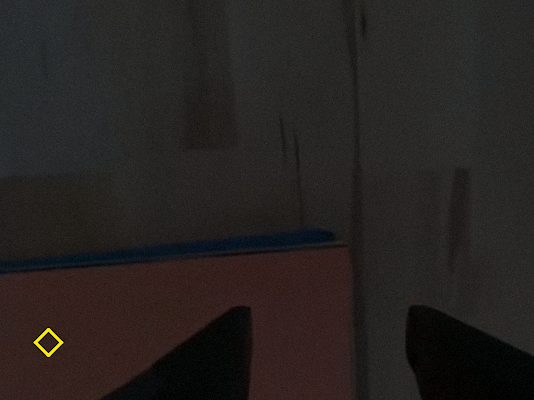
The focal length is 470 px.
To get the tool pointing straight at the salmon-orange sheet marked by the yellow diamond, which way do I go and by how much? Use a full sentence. The horizontal and vertical correction to target the salmon-orange sheet marked by the yellow diamond is 9.5 centimeters left and 2.9 centimeters down.
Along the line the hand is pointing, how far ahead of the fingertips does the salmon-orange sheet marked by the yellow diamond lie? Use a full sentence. The fingertips would draw even with the salmon-orange sheet marked by the yellow diamond after a forward move of 4.4 centimeters.
